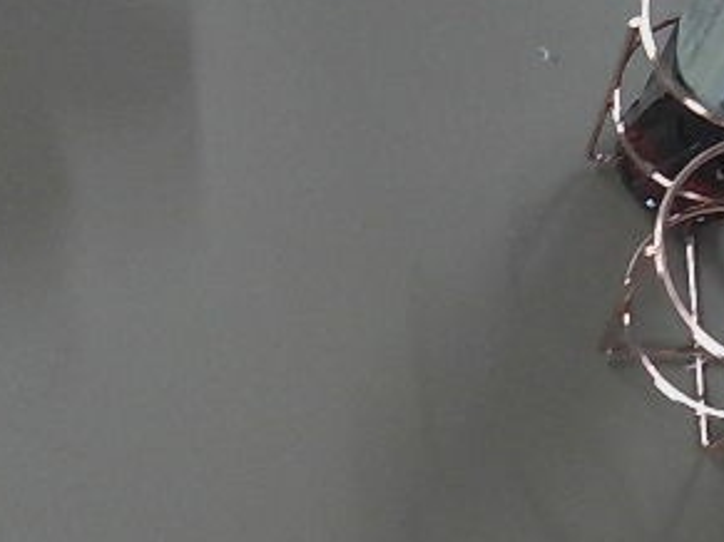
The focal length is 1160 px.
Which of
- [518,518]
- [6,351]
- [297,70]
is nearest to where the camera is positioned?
[518,518]

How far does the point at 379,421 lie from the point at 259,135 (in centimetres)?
13.1

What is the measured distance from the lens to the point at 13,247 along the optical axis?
0.48 m

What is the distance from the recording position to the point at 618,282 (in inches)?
18.41

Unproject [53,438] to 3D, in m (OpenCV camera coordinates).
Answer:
(-0.115, 0.064, 0.454)

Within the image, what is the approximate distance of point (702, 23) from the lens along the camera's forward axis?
39.6 centimetres

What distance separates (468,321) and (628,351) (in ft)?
0.21

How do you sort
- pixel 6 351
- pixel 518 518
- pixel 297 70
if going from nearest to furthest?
pixel 518 518 → pixel 6 351 → pixel 297 70

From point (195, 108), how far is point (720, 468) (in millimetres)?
260

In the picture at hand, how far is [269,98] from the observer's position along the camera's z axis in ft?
1.64

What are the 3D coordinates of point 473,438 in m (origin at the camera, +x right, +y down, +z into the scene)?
(0.043, 0.065, 0.448)

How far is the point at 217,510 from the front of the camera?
44.3 cm

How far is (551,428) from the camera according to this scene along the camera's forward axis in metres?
0.45

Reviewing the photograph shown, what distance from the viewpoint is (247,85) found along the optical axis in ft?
1.64

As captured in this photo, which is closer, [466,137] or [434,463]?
[434,463]

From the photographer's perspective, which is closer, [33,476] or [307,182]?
[33,476]

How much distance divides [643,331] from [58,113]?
0.837ft

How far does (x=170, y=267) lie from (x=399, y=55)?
0.13 metres

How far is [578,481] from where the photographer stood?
44.1cm

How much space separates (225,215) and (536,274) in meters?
0.13

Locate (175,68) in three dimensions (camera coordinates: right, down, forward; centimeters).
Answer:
(-7.7, -8.5, 50.4)

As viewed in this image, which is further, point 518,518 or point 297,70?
point 297,70

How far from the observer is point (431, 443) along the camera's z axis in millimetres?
448
